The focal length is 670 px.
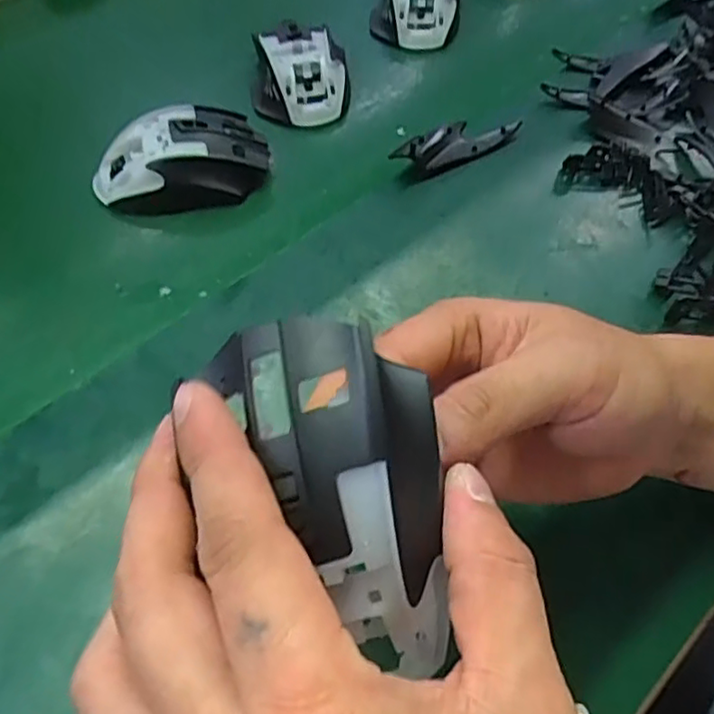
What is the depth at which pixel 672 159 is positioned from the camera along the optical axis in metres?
0.459

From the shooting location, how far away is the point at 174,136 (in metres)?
0.425

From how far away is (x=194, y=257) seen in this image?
0.431 m

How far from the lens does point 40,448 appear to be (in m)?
0.336

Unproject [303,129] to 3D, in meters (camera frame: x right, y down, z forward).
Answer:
(-0.039, -0.165, 0.484)

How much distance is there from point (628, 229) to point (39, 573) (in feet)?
1.285

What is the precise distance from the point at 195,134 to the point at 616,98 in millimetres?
299

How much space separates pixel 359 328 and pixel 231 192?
286 mm

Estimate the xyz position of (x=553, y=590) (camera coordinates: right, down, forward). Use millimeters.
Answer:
(90, 107, 306)

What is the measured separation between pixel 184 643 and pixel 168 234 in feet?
1.083

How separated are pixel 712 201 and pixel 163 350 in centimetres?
35.4

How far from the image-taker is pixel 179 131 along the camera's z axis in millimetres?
427

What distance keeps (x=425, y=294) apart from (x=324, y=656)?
28.8 cm

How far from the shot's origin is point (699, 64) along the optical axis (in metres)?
0.492

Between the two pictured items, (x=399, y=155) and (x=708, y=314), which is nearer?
(x=708, y=314)

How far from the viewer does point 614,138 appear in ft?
1.517

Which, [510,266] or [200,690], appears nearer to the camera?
[200,690]

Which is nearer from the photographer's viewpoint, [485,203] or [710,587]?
[710,587]

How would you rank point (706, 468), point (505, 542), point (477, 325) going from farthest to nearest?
1. point (706, 468)
2. point (477, 325)
3. point (505, 542)

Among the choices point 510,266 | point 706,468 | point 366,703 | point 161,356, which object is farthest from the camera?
point 510,266

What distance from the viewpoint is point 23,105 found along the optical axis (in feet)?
2.547

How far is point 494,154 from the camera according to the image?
18.23 inches

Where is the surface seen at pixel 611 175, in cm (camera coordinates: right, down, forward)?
(17.2, -12.2, 45.1)
